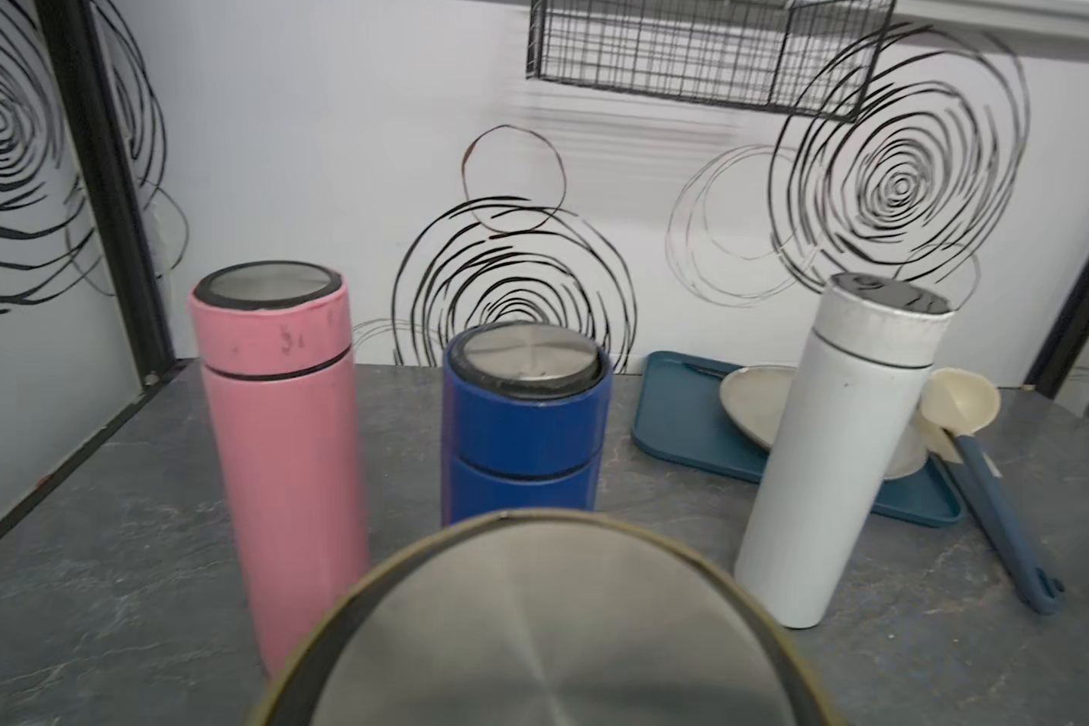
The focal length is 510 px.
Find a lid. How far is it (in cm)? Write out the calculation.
Location: (516, 359)
Opposite edges: (449, 355), (603, 364)
Span in pixels = √((603 - 449)² + (364 - 355)²) = 154 px
True span ≈ 5.7 cm
Distance = focal length × true span / span in pixels = 510 × 5.7 / 154 = 18.9 cm
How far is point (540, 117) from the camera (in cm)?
57.8
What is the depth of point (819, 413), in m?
0.30
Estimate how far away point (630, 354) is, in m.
0.70
